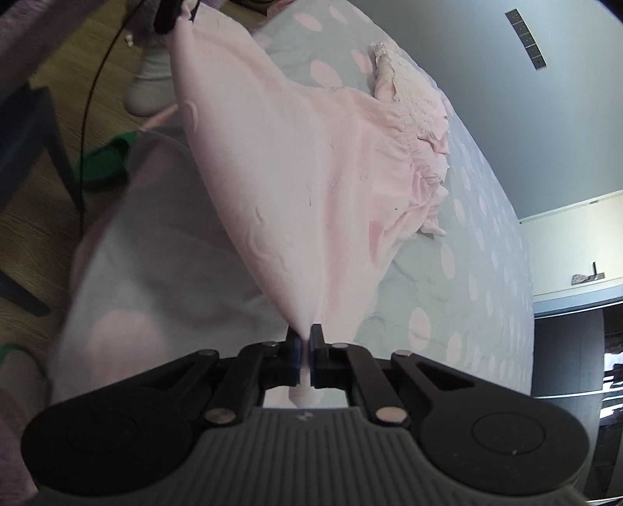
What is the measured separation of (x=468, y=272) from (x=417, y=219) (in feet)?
0.917

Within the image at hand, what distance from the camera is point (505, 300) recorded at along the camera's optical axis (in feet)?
2.700

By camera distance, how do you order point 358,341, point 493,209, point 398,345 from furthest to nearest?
1. point 493,209
2. point 398,345
3. point 358,341

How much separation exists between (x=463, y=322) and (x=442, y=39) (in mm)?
1579

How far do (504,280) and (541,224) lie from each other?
2029 mm

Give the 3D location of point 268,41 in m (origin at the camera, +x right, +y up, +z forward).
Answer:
(-0.061, 0.343, 0.356)

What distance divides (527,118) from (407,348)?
1995 millimetres

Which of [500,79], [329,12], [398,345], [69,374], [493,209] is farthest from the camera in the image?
[500,79]

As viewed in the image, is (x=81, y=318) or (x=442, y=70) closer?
(x=81, y=318)

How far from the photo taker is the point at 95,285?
0.183 metres

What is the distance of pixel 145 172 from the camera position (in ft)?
0.683

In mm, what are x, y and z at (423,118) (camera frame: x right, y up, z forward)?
(231, 288, 503)

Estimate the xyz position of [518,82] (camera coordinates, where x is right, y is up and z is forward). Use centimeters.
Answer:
(130.6, 111.4, 118.6)

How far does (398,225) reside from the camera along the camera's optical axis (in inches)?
15.22

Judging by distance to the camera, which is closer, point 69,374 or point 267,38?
point 69,374

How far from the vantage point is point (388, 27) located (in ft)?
3.969

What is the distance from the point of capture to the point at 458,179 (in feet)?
2.279

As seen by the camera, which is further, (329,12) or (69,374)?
(329,12)

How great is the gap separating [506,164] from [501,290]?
1632 mm

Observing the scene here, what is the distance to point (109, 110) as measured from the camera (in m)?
0.823

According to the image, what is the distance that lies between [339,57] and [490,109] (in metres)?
1.650

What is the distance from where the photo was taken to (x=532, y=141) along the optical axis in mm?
1518

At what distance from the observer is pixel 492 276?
750mm
